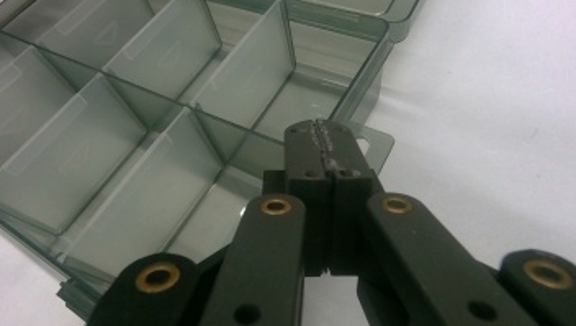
Operator: For this image, is the point at (434, 125) less than 9.3 centimetres away from the camera? Return a boolean.
Robot: false
Operator: Please report the distance between the lens and the point at (275, 118). (in cm) Say it as you would aloud.
Robot: seventeen centimetres
Operator: Is the point at (331, 302) less than 20 centimetres away from where the picture was taken? Return a boolean.
Robot: true
Operator: For this image, is the camera closer to the point at (421, 167) or not, when compared with the point at (467, 66)? Return a boolean.
Robot: true
Operator: Q: distance between the point at (81, 117) and the point at (467, 66), in cm? Say it as you would aloud.
Robot: seventeen centimetres
Operator: How far does the point at (434, 125) sit from the point at (445, 197), in cm? Say it as you would aloud.
Robot: four centimetres
Operator: The point at (445, 197) — depth, in cm? Say it as you would aloud.
Robot: fourteen centimetres
